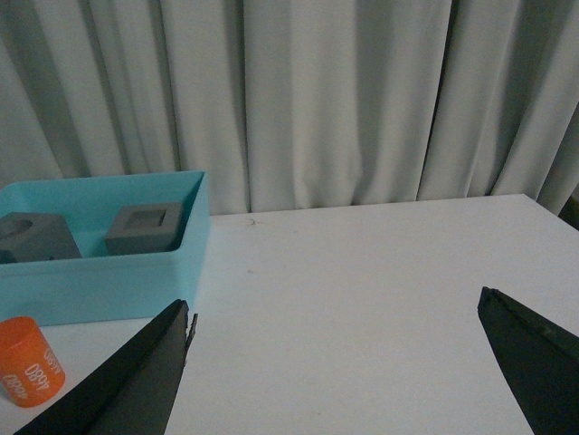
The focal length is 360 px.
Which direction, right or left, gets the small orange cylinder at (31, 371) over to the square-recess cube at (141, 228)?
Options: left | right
right
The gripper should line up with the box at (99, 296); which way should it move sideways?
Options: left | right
left
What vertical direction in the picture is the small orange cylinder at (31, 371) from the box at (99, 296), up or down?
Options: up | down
down
